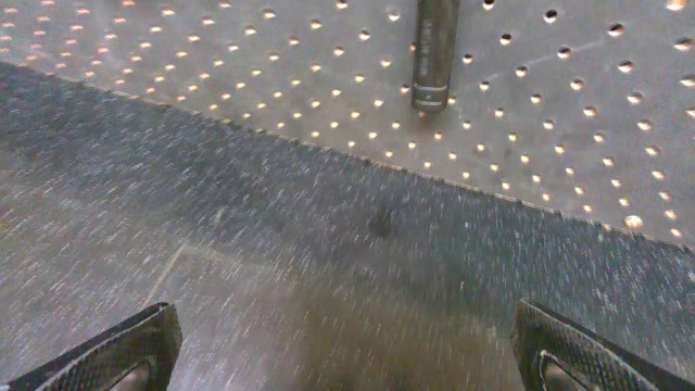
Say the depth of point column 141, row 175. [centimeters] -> It's 23.9 cm away.
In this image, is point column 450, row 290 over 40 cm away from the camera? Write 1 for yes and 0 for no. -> 0
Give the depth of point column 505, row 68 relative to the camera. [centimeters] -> 17.1 cm or so.
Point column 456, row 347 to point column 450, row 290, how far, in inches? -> 1.2 in
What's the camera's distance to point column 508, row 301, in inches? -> It's roughly 8.0 in from the lens.
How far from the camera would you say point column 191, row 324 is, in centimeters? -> About 19.0 cm from the camera.
